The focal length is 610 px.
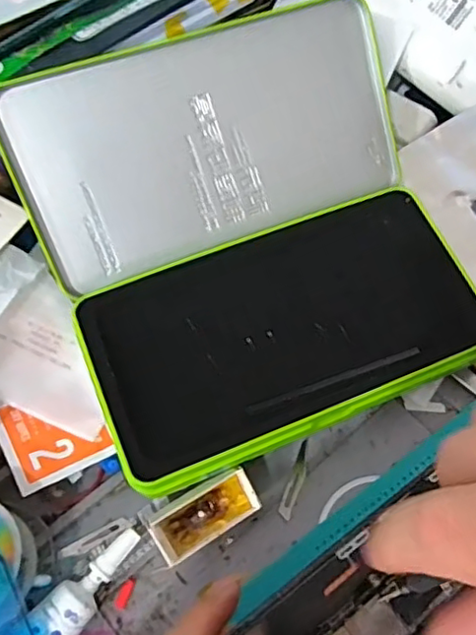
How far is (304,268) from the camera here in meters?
0.32

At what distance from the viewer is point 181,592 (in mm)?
265

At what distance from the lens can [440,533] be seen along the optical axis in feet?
0.46

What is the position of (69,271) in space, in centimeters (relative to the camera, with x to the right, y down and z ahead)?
(-8.2, -2.2, 31.0)

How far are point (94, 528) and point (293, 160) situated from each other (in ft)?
0.69

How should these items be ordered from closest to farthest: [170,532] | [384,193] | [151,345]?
[170,532] → [151,345] → [384,193]

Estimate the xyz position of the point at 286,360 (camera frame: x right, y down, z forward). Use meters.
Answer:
(0.024, 0.022, 0.292)

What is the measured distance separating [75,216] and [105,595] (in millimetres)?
177

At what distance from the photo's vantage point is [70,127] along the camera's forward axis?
0.971ft

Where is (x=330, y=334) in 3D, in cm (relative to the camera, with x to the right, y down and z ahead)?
(4.7, 0.9, 29.8)

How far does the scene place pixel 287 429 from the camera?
0.28m

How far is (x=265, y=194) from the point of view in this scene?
0.33 meters

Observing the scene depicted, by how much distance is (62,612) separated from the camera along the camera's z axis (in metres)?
0.25

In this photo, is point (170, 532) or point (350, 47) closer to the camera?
point (170, 532)

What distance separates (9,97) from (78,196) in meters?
0.05

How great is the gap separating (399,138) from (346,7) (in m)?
0.08

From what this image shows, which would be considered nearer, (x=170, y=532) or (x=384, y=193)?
(x=170, y=532)

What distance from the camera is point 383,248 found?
31.3 centimetres

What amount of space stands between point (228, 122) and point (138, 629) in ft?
0.80

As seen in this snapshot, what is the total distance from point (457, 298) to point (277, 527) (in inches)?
5.61

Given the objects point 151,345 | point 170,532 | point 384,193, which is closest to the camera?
point 170,532

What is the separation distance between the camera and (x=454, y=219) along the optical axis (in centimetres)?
33.9
